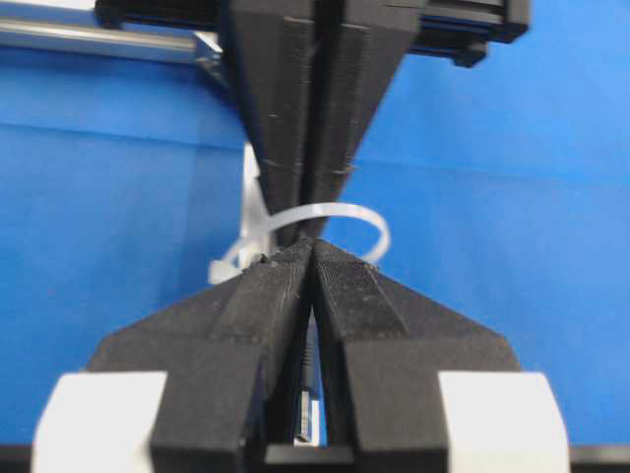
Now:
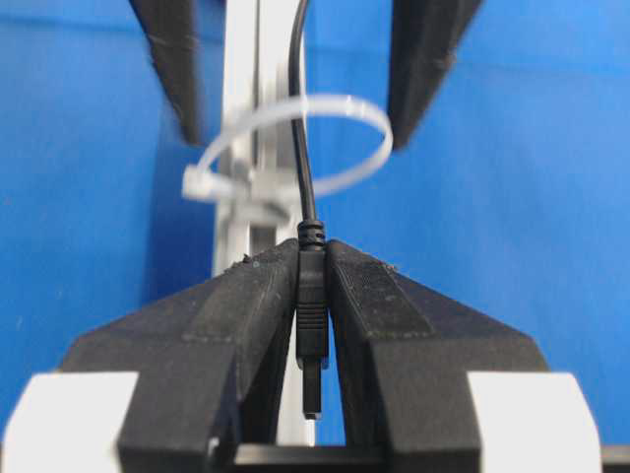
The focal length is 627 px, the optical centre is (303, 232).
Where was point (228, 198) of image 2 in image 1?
hidden
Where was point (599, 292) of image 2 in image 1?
[573, 373]
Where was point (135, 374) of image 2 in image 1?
on the gripper
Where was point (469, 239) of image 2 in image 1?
hidden
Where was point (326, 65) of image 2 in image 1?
hidden
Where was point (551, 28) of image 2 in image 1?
[524, 140]
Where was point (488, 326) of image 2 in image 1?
on the gripper
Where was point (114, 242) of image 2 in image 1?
hidden
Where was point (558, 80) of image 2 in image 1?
[531, 186]
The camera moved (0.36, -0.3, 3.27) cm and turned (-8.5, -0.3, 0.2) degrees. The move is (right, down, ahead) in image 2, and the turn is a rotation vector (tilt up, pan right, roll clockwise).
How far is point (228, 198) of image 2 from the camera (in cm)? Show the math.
Same point in image 1: hidden, so can't triangulate
Depth ≈ 17.6 cm
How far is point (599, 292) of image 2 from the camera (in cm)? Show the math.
Same point in image 1: (573, 373)
Lens distortion: small
Corrected for the turn = (573, 373) rotated by (8.5, 0.3, -0.2) degrees = (571, 277)
Parallax in x = 571 − 599 = -28 px
Pixels from centre = 571 − 303 = 268 px
Depth = (focal length × move right − pixels from centre × move ahead) / parallax = (627 × 0.36 − 268 × 3.27) / (-28) = (225.72 − 876.36) / (-28) = -650.64 / (-28) = 23.2 cm
